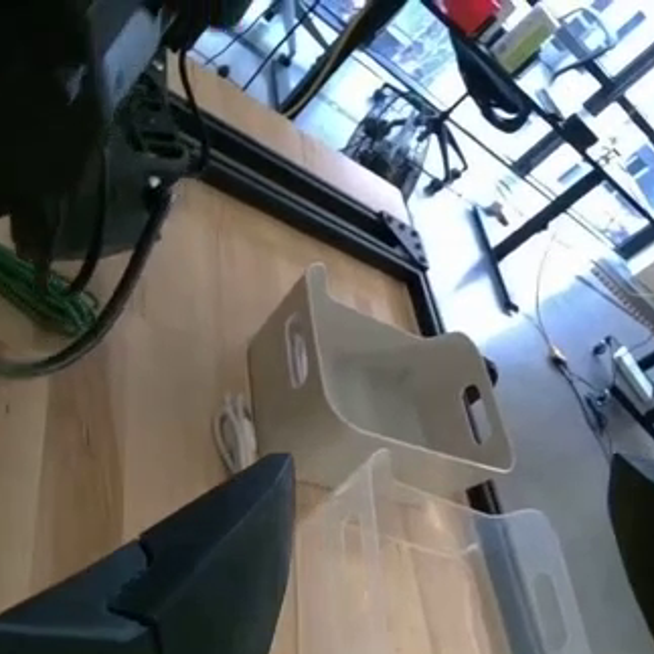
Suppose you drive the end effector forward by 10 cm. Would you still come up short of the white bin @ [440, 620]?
yes
